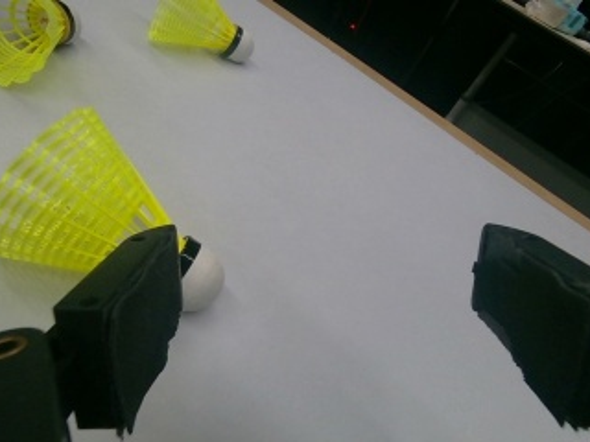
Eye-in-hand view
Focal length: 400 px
Prompt: Tell which is farther away: pixel (380, 137) or pixel (445, 102).
Response: pixel (445, 102)

Prompt: Under 90 centimetres from the camera, pixel (496, 34)? Return a boolean.
Response: false

Prompt: Where along the depth axis is pixel (257, 350), counting from the camera? Answer in centimetres.
Response: 16.5 centimetres

Prompt: how much farther is pixel (342, 170) compared to pixel (96, 199)
Answer in centimetres.
Response: 16.0 centimetres

Prompt: Give the 3D distance separating pixel (380, 137) and pixel (445, 102). Answer in centimetres.
Response: 151.0 centimetres

